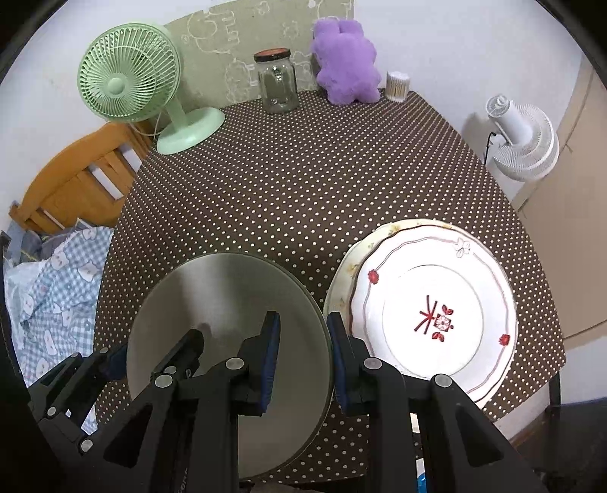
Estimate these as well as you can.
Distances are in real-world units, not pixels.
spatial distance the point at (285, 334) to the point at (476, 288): 201 millimeters
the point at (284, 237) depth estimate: 276 millimeters
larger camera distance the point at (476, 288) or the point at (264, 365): the point at (476, 288)
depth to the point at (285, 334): 118 millimeters
